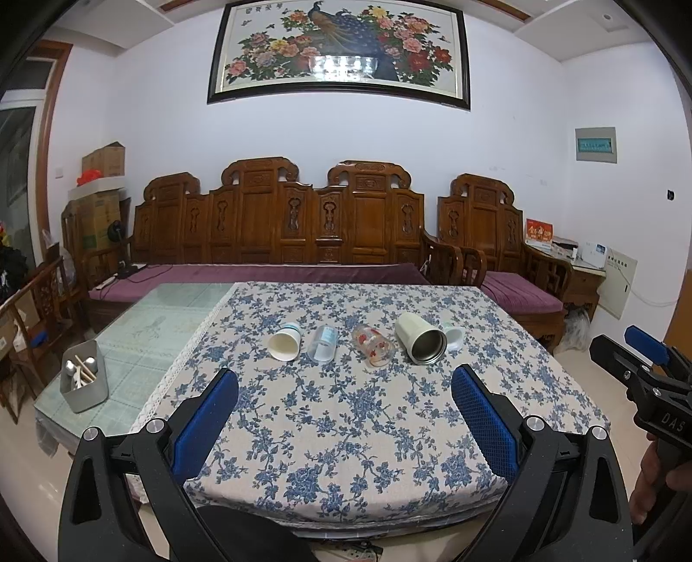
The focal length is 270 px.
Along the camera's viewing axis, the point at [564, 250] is 4.9 feet out.
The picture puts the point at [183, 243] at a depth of 5.2 feet.
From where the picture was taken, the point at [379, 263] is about 5.4 feet away.
